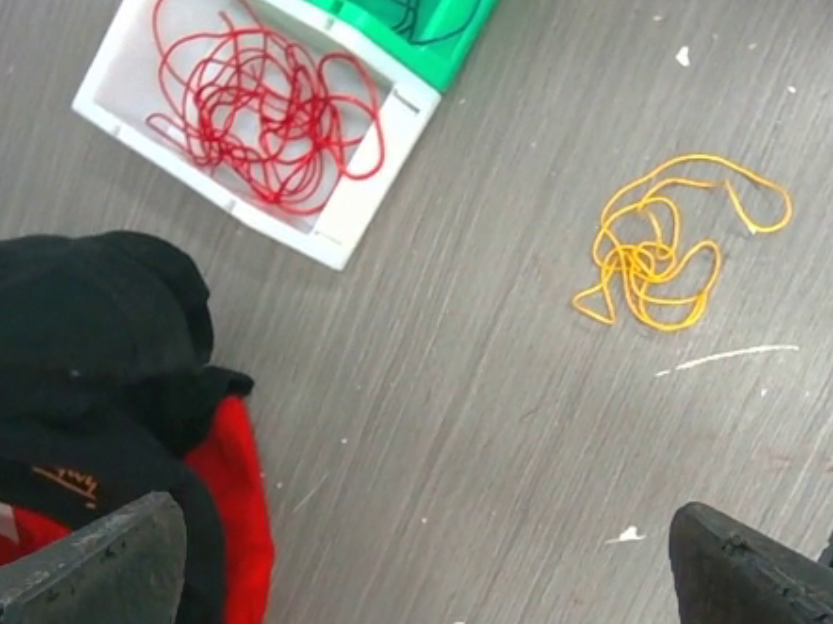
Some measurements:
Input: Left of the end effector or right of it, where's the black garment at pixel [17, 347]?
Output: left
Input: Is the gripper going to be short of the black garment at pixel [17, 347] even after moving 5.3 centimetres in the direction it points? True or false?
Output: true
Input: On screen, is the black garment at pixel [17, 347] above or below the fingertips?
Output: above
